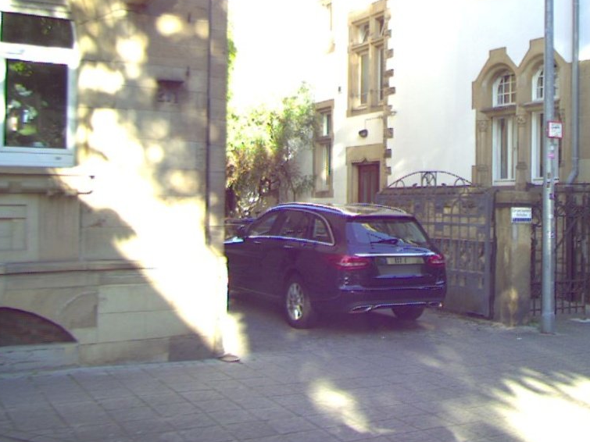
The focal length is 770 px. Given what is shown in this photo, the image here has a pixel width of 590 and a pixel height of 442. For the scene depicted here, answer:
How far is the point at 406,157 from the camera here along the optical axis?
1591 cm

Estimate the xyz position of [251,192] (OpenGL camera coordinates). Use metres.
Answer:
(-1.35, 0.87, -24.08)

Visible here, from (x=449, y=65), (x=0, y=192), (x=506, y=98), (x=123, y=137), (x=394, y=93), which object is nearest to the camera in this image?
(x=0, y=192)

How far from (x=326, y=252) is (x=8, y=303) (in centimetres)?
349

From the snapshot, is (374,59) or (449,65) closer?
(449,65)

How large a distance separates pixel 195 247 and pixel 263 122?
12.0m

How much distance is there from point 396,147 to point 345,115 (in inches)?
124

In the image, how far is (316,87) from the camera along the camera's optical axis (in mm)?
20323

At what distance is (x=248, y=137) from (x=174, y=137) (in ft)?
37.5

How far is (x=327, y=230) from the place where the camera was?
29.4 feet

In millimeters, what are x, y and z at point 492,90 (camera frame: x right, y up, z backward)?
(3673, 2318, -14028)

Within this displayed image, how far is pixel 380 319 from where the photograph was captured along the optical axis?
31.8 ft

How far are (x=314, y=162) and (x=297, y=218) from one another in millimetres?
10501

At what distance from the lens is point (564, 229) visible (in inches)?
469

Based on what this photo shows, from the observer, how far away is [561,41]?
12.1 meters

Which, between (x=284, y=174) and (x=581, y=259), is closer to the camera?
(x=581, y=259)

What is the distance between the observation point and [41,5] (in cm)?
679

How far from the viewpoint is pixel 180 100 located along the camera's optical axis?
721 centimetres

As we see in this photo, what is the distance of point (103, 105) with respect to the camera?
687 cm

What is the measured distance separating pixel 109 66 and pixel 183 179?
46.5 inches

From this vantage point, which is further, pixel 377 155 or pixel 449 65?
pixel 377 155

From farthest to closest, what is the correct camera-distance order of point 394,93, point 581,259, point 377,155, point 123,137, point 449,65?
1. point 377,155
2. point 394,93
3. point 449,65
4. point 581,259
5. point 123,137

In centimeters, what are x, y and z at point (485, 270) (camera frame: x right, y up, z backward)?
(250, -62, -999)
